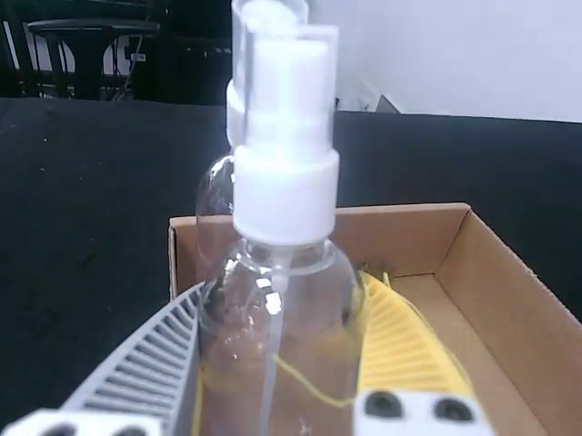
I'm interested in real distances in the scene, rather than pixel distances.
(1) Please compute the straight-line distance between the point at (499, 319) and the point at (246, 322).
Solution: 0.165 metres
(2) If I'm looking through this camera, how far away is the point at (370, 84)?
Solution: 1.377 metres
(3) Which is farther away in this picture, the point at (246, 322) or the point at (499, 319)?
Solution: The point at (499, 319)
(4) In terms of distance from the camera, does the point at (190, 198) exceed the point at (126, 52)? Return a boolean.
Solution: False
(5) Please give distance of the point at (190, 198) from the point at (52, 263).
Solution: 0.094 metres
